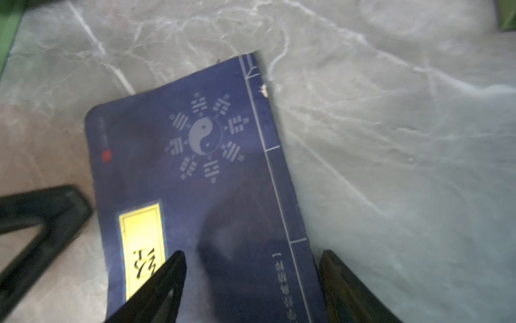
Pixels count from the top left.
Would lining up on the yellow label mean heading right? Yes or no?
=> no
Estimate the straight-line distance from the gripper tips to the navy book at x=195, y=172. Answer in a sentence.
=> Right now, the navy book is 59 mm from the gripper tips.
